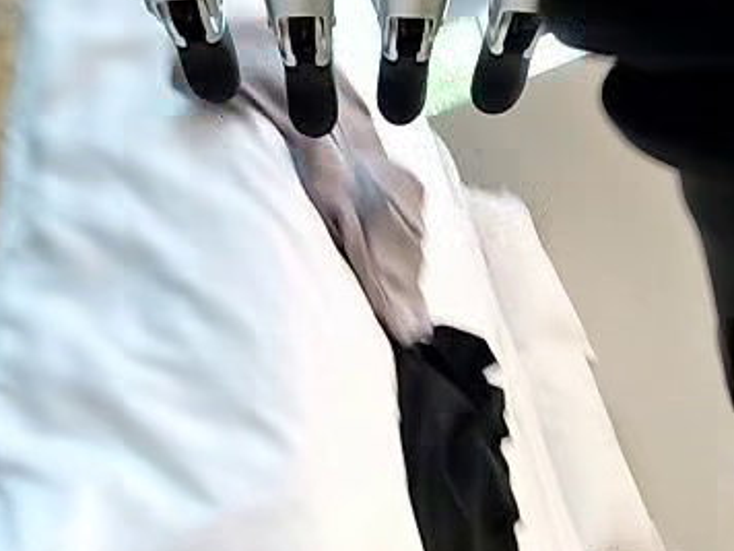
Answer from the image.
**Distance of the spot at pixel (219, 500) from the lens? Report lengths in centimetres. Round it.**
39

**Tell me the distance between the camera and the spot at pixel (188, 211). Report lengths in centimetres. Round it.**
49

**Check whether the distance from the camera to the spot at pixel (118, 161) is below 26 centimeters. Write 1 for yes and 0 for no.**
0

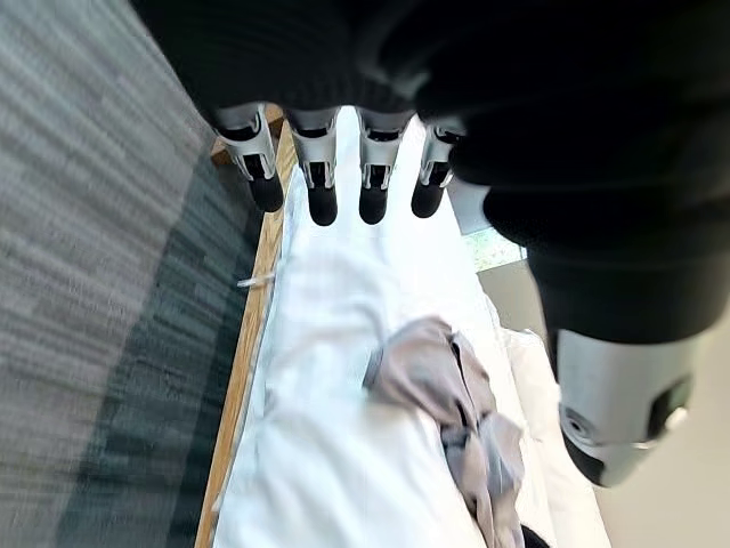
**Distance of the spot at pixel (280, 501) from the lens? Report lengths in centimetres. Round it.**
40

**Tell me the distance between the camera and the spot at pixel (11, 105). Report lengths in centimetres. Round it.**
62

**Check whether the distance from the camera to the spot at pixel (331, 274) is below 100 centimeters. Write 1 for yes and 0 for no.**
1

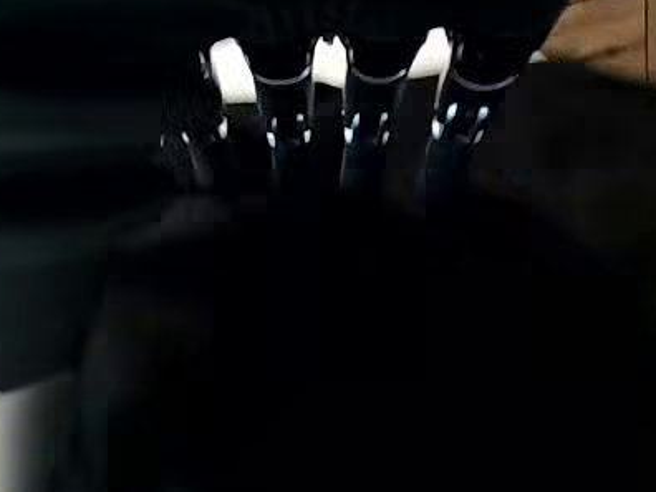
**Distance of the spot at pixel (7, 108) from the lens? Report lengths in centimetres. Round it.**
5

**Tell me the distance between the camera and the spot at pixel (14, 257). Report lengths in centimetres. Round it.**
6

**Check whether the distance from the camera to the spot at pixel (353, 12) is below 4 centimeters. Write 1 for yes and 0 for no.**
0

